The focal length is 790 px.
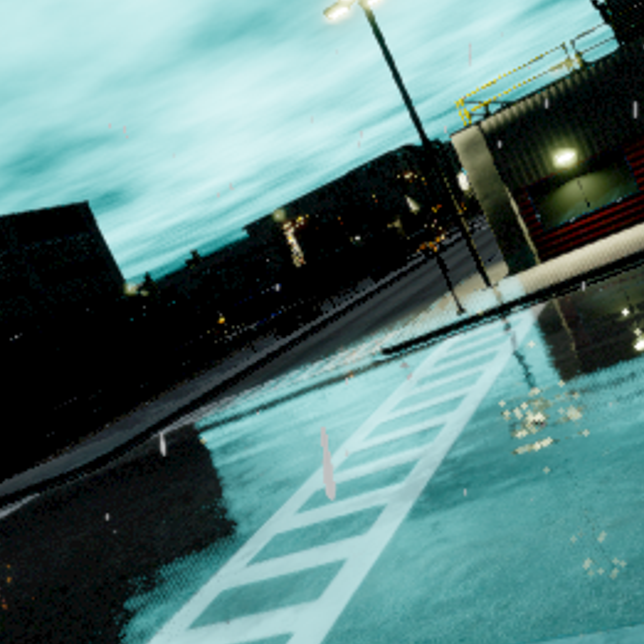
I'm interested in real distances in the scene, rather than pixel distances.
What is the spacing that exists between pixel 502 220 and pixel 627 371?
48.5 feet

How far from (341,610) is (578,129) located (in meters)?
19.7

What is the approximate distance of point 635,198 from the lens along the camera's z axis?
2347cm

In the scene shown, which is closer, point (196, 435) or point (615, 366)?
point (615, 366)

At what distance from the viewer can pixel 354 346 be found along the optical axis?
28546 millimetres

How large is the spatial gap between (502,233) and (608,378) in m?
14.7

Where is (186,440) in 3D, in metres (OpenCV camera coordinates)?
(-4.13, 3.68, 24.47)

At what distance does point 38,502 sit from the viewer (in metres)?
26.1

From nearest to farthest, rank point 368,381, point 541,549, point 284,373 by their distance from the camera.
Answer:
point 541,549, point 368,381, point 284,373

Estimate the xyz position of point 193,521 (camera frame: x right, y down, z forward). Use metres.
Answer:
(-2.21, 3.51, 13.87)

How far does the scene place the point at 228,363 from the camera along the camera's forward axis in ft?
166

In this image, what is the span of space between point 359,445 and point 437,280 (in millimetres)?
27460

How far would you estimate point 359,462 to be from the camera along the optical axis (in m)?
12.7

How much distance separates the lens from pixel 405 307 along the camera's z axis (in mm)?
34117

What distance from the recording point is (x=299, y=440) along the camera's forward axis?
16.6 meters

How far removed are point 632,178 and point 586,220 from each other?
5.95ft

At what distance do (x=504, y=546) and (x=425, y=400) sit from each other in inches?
294

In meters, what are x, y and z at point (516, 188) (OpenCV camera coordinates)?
(6.22, -4.19, 24.82)

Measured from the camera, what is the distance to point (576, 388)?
1121cm

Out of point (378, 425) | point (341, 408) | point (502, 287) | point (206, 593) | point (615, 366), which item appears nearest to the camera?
point (206, 593)

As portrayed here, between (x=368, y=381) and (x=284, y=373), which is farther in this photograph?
(x=284, y=373)

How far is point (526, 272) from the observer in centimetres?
2451
